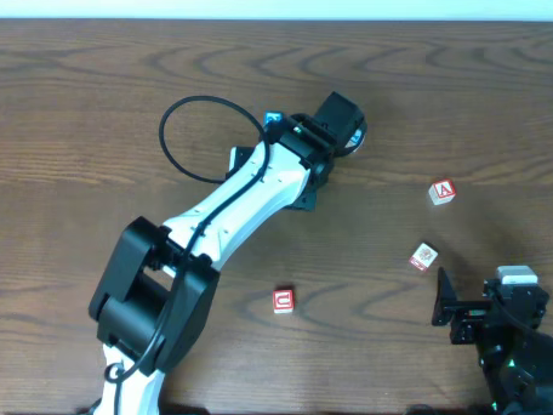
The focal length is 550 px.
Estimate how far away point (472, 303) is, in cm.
70.4
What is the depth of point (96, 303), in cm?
50.7
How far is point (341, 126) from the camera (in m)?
0.673
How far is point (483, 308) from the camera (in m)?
0.699
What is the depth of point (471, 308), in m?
0.699
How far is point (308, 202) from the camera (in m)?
0.796
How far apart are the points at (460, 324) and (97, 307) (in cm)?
44.0
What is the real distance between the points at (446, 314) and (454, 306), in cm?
2.1
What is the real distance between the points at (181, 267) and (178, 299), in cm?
3.9
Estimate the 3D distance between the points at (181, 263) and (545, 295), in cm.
48.0
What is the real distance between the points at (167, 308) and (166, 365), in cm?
6.1
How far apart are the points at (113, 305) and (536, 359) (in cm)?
43.5
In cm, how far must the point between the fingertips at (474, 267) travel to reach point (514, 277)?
5.6
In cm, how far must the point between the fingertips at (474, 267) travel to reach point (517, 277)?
5.7
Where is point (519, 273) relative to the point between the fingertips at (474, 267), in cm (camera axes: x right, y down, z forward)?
5.3, 0.6, -2.6
